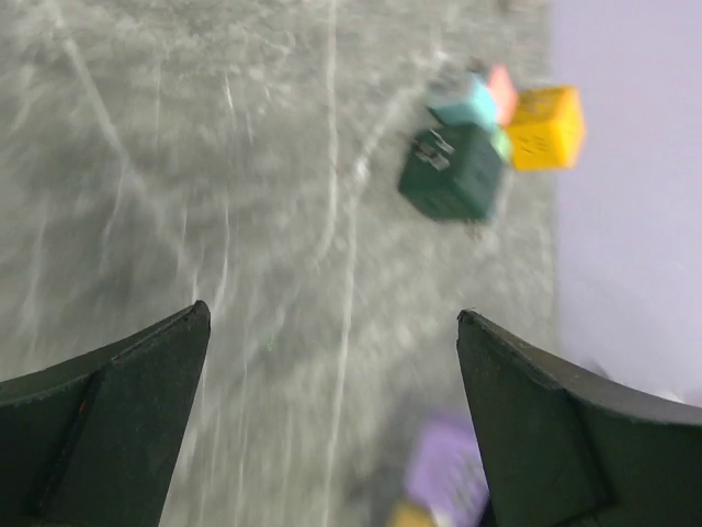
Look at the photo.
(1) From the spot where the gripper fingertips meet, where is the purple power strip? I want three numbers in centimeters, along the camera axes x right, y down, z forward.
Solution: [7.1, 12.9, 14.0]
